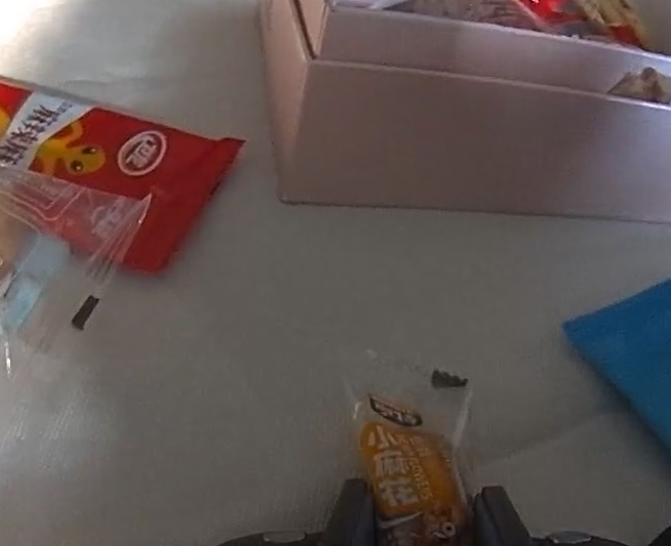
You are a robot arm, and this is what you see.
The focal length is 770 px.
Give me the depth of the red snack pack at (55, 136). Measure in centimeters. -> approx. 22.3 cm
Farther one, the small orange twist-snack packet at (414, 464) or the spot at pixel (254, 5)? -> the spot at pixel (254, 5)
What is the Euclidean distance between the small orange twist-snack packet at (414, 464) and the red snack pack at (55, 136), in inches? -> approx. 6.0 in
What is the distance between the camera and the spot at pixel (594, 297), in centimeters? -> approx. 22.7 cm
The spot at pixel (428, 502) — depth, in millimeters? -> approx. 133 mm
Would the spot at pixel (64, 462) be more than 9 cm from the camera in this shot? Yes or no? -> yes
